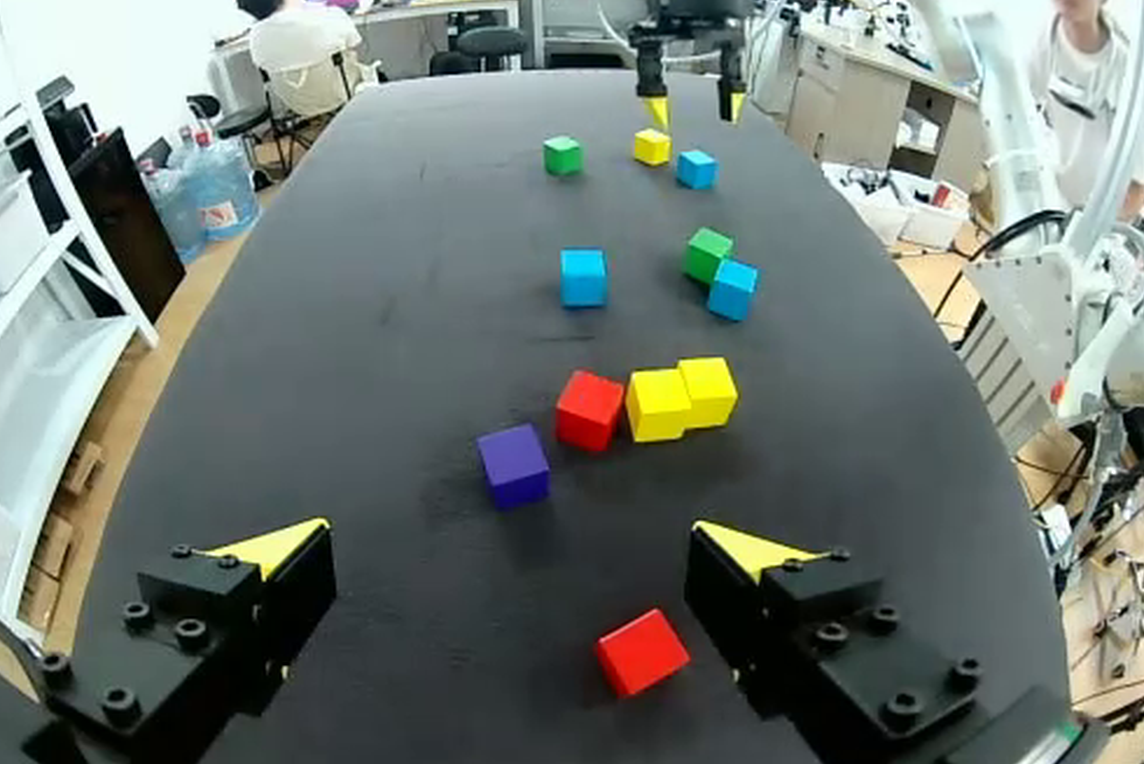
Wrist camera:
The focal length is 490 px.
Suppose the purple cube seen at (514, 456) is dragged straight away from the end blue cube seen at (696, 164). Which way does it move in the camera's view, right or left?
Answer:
left
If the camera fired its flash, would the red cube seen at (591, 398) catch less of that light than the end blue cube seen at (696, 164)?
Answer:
no
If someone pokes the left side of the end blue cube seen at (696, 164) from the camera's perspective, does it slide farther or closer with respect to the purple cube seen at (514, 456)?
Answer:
farther
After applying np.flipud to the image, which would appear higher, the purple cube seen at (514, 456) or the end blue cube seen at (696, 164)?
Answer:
the purple cube
